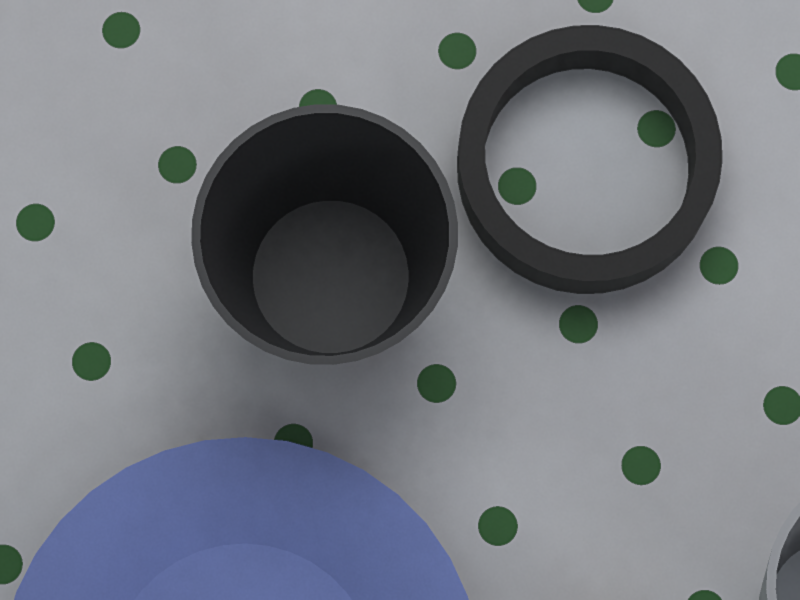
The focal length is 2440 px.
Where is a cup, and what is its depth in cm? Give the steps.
Location: (324, 234)
Opposite edges: (192, 234), (457, 234)
Size in pixels = 457 - 192 = 265 px
Physical size ≈ 8.9 cm
Distance from the camera = focal length * physical size / size in pixels = 2440 * 8.9 / 265 = 81.9 cm
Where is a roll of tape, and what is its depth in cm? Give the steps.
Location: (620, 61)
Opposite edges: (523, 276), (650, 40)
Size in pixels = sqrt((650 - 523)^2 + (276 - 40)^2) = 268 px
Physical size ≈ 9.7 cm
Distance from the camera = focal length * physical size / size in pixels = 2440 * 9.7 / 268 = 88.3 cm
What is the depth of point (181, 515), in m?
0.87
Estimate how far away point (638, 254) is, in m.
0.87
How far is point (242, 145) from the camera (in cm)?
82.7
